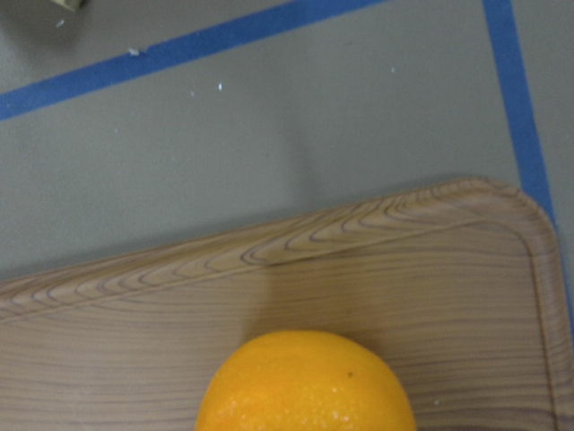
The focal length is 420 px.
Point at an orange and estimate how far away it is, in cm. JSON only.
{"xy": [290, 381], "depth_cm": 12.5}
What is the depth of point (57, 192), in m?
0.175
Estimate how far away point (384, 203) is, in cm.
15.9
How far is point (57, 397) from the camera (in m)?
0.176
